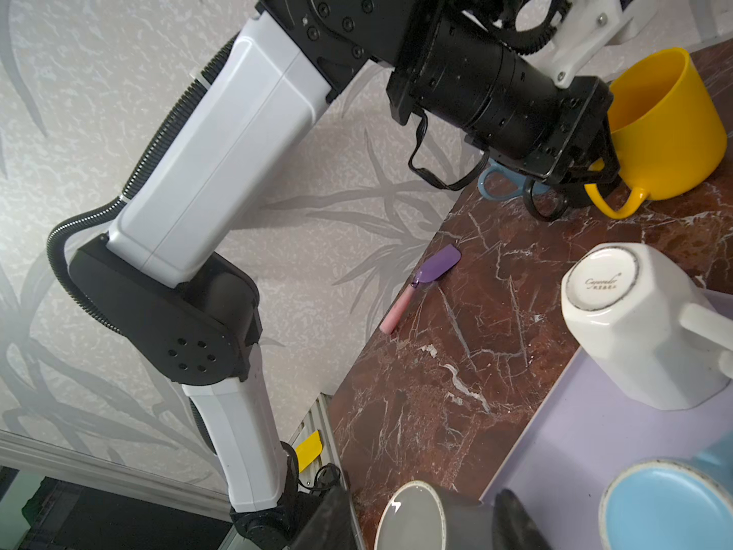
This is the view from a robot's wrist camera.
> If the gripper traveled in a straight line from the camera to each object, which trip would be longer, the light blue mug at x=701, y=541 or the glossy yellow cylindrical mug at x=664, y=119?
The glossy yellow cylindrical mug.
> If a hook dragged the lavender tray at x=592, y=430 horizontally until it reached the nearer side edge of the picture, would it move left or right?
Right.
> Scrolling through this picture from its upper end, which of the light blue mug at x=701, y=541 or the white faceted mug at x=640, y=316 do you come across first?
The white faceted mug.
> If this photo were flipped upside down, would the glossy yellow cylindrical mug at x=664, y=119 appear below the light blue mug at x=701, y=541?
Yes.
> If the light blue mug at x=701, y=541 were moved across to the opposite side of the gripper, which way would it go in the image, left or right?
Left.
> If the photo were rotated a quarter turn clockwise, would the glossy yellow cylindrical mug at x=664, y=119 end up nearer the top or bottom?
Bottom.
